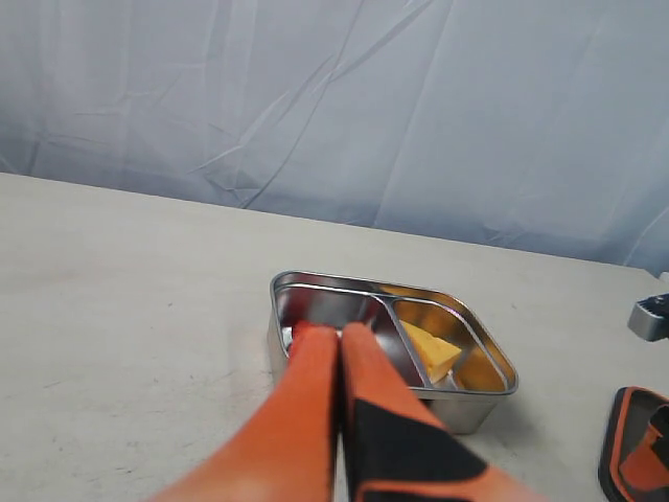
Let me know the depth of the box located at (491,402). (Unit: inches) Number only.
=> 17.3
what is distance of the surface at (549,333) to the camera
(Unit: inches) Number only.
=> 27.0
Which lies at a shorter distance from the camera: the surface at (231,141) or the surface at (625,476)?
=> surface at (625,476)
Give an estimate of the distance between the surface at (549,333) and the box located at (491,402). (Unit: inches) Number only.
=> 11.4
